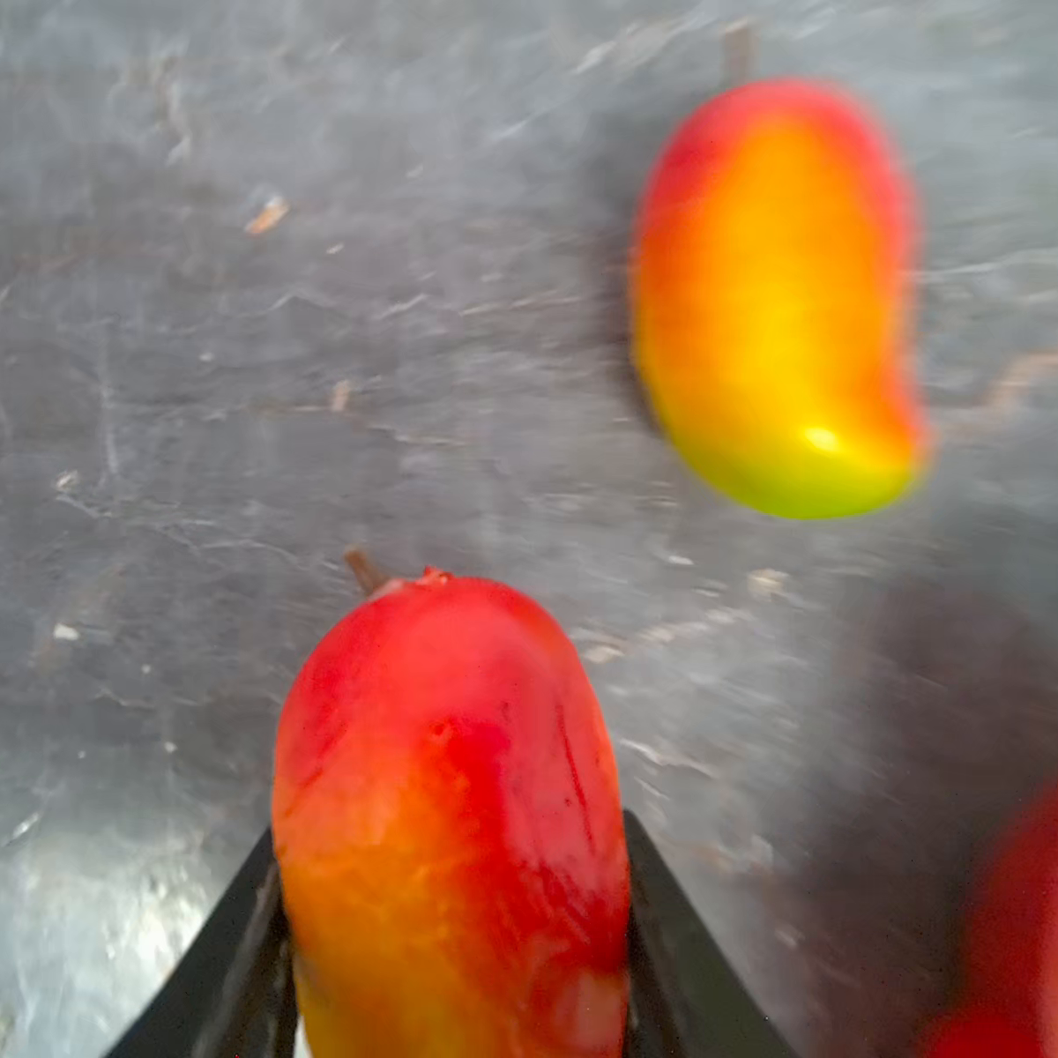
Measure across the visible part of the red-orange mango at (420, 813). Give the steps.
Actual size ≈ 4.4 cm
Endpoints: (271, 813), (622, 813)
Size in the image = 622 − 271 = 351 px
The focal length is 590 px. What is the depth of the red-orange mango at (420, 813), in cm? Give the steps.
Depth = focal length × actual size ÷ size in the image = 590 × 4.4 ÷ 351 = 7.4 cm
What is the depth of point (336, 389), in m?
0.130
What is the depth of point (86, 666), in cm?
11.7
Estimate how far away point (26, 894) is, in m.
0.113
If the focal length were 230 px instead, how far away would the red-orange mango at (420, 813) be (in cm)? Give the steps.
Depth = focal length × actual size ÷ size in the image = 230 × 4.4 ÷ 351 = 2.9 cm
